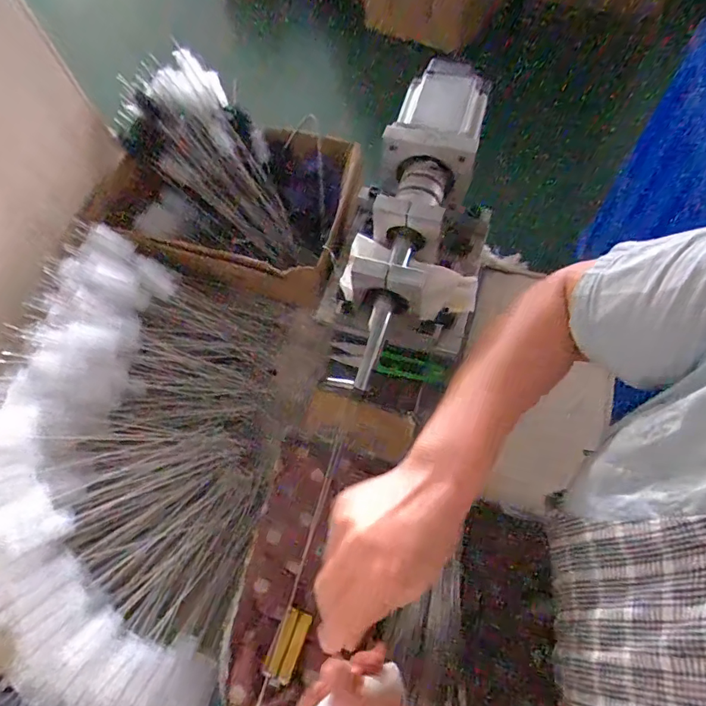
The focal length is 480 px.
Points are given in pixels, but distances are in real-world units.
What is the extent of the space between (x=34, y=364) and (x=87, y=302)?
77 millimetres

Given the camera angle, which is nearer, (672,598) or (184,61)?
(672,598)

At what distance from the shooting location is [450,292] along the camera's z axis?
0.465 meters

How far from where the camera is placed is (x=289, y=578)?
0.400 metres

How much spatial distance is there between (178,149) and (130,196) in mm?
86

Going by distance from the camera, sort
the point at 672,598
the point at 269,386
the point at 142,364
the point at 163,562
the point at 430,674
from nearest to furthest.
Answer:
the point at 672,598
the point at 430,674
the point at 163,562
the point at 142,364
the point at 269,386

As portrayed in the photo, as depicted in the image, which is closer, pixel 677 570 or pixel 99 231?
pixel 677 570

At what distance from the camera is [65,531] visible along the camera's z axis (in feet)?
1.149

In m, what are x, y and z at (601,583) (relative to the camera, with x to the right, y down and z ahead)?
(0.148, 0.137, 0.282)

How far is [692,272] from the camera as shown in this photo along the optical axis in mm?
271

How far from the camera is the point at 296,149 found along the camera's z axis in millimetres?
553

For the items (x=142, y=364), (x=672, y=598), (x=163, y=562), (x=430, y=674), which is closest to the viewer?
(x=672, y=598)

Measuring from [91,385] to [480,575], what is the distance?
0.359 m

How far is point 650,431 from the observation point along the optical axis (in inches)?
10.79

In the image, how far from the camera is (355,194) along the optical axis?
52.6cm

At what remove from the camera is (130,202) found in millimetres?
585

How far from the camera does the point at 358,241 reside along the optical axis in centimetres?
45.1

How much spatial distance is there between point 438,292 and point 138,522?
0.339 m

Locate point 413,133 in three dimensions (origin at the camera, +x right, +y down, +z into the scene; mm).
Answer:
(55, -198, 430)

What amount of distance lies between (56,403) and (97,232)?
0.648 feet

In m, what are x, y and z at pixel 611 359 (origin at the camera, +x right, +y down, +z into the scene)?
(0.171, 0.004, 0.315)

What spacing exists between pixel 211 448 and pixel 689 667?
1.263ft
